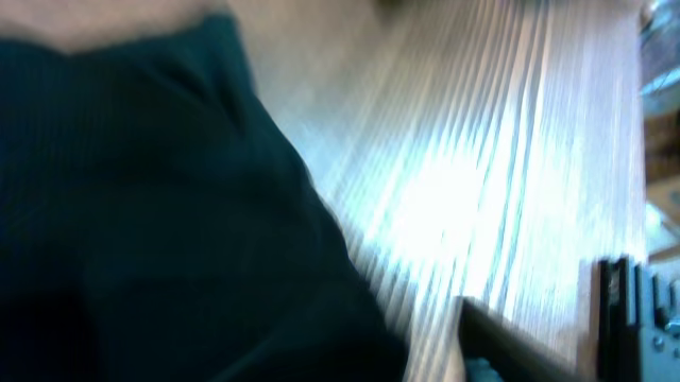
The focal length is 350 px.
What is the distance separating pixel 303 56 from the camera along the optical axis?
217 mm

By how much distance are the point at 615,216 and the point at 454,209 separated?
179mm

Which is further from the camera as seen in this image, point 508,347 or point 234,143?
point 234,143

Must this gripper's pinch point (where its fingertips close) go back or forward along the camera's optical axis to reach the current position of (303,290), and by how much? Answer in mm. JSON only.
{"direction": "forward", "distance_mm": 72}

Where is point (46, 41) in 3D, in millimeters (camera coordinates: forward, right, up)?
(162, -140, 71)

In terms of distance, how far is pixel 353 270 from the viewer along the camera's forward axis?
7.32 inches

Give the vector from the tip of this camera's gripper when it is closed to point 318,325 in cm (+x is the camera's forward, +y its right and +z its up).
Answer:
(7.1, -1.0, -3.1)

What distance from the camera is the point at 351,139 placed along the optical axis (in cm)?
21.3

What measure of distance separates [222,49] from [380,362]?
18.9cm

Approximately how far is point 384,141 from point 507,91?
14.1 cm

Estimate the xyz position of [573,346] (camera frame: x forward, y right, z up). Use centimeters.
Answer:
(23.5, 16.0, -10.6)

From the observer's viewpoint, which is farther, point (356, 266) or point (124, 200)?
point (356, 266)

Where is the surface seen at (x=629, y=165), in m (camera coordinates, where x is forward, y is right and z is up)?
(0.332, 0.281, 0.027)

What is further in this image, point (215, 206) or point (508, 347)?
point (215, 206)

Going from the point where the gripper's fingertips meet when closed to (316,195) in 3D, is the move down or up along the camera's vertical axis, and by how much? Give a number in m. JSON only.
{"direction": "up", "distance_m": 0.032}

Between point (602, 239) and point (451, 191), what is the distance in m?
0.156

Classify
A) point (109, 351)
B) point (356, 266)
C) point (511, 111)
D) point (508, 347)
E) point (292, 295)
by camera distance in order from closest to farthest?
point (508, 347) → point (109, 351) → point (292, 295) → point (356, 266) → point (511, 111)

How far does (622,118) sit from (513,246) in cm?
23.4

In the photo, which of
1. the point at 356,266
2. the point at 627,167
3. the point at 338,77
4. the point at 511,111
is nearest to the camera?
the point at 356,266

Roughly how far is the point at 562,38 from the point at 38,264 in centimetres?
45.1

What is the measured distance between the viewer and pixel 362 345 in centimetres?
17.4

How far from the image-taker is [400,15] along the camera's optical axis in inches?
10.41

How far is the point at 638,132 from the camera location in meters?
0.358

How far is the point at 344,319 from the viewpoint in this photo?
172 millimetres

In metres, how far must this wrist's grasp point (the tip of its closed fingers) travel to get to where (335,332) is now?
0.082

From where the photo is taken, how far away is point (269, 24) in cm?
21.4

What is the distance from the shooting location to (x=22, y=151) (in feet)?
0.466
